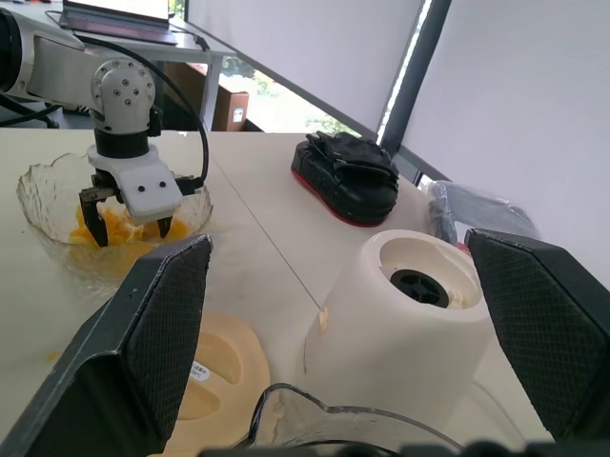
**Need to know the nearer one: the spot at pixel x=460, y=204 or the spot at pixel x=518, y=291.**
The spot at pixel x=518, y=291

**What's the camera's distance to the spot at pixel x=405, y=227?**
612 mm

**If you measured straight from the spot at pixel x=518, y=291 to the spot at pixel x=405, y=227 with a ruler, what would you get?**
547 mm

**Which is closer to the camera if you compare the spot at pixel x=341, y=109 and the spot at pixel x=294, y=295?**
The spot at pixel x=294, y=295

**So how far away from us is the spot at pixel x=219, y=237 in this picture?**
475 mm

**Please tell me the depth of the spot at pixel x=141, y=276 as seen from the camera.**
73 mm

